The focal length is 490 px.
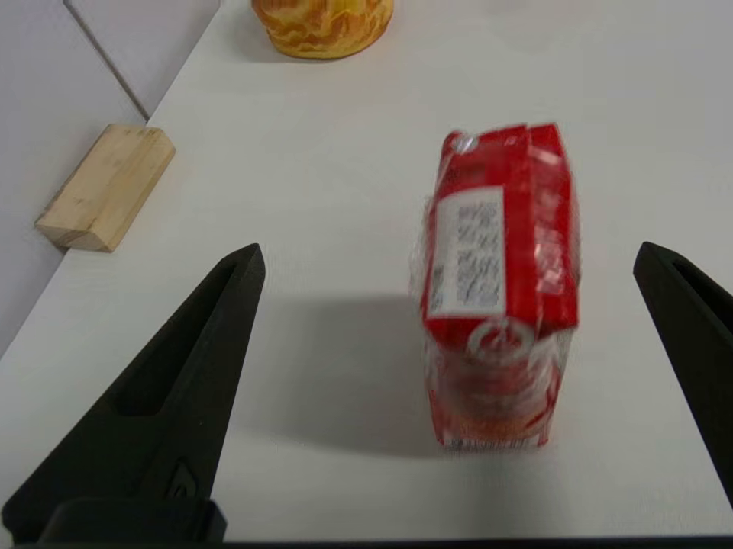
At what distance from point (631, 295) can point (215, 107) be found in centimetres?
23.0

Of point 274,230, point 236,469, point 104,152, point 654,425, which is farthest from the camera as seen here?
point 104,152

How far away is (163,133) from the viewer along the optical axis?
0.256 m

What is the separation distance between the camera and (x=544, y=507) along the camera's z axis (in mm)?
144

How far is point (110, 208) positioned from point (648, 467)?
0.778ft

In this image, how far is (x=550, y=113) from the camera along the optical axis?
0.758 ft

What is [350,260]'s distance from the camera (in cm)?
20.6

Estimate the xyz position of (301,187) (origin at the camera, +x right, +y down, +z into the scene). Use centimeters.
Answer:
(-2.9, -4.0, 23.4)

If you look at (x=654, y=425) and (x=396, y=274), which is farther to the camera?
(x=396, y=274)

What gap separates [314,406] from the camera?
0.176 metres

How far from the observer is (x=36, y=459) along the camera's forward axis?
185 millimetres

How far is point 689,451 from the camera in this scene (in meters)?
0.143

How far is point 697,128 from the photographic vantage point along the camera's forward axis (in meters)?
0.210

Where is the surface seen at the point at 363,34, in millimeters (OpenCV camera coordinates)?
(-1, -134, 277)

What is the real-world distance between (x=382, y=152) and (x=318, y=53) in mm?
87

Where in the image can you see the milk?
(500, 290)

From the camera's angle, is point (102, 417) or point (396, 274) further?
point (396, 274)

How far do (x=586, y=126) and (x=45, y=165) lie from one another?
0.246 m
